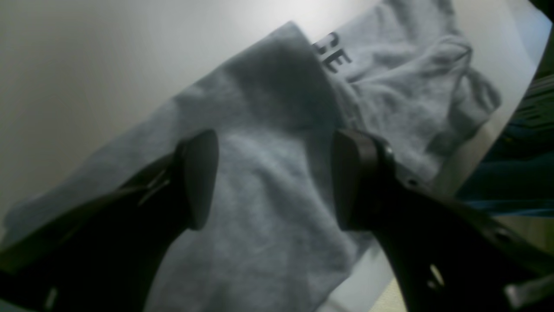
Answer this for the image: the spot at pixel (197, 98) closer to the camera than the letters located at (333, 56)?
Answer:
Yep
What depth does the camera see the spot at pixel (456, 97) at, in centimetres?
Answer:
28.8 centimetres
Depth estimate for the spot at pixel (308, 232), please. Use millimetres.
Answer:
193 millimetres
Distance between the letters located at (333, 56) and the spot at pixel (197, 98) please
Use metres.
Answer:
0.154 metres
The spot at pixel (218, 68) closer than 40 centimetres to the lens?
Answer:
Yep
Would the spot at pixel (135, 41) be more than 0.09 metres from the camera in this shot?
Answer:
Yep
